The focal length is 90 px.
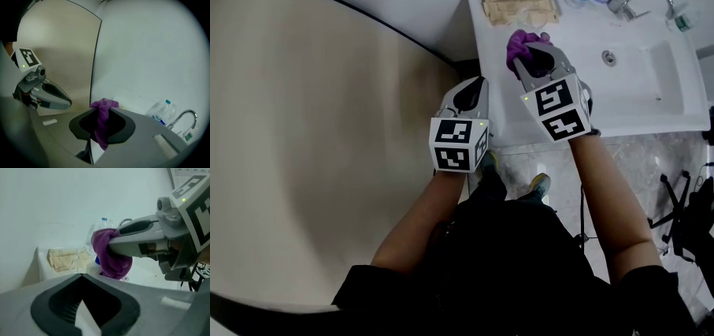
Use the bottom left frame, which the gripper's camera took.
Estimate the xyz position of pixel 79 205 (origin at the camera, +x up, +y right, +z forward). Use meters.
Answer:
(0.247, -0.126, 0.416)

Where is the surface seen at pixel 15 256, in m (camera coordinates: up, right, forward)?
(-0.048, -0.389, 0.283)

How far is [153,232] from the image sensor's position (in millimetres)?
127

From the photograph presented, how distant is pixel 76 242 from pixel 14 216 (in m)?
0.349

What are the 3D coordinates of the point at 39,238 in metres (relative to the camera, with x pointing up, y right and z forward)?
(0.048, -0.297, 0.337)

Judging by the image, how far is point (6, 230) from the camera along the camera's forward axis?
215 millimetres

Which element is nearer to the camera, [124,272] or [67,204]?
[124,272]

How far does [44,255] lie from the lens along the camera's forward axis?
0.355m

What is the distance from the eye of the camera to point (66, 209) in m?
0.374

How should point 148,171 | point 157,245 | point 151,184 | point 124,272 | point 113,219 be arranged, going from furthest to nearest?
point 151,184
point 148,171
point 113,219
point 124,272
point 157,245

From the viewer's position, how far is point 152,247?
0.126 metres

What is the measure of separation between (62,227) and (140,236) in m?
0.385

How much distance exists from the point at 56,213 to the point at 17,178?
0.766ft

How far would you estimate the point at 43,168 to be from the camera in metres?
0.209

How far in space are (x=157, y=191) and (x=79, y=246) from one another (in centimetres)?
156.4

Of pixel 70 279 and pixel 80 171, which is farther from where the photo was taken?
pixel 80 171

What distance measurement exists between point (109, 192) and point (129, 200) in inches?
10.91

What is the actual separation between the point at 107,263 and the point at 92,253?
0.392 m

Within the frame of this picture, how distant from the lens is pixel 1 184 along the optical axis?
4.79 inches

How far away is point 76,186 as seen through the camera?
35.7 centimetres

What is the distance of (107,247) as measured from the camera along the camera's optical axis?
0.166 metres

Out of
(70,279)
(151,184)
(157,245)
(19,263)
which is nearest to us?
(70,279)

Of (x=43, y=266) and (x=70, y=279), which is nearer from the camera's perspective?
(x=70, y=279)
